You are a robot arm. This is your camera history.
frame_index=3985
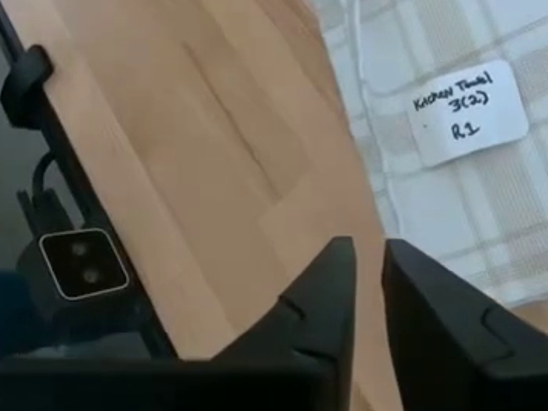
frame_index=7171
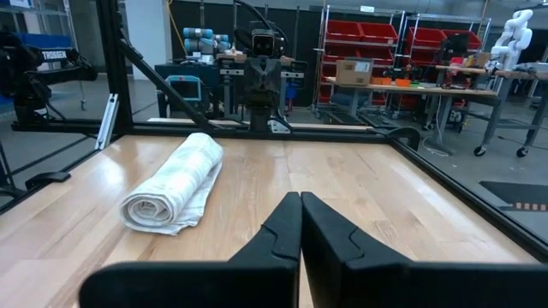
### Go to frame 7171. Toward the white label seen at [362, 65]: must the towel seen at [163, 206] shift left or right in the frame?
Right

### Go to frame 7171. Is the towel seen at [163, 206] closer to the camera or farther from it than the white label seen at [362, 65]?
Closer

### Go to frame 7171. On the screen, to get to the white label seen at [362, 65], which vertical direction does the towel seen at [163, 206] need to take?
Up

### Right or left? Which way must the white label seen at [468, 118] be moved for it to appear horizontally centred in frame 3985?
Left

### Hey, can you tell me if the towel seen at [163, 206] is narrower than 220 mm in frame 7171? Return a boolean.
True

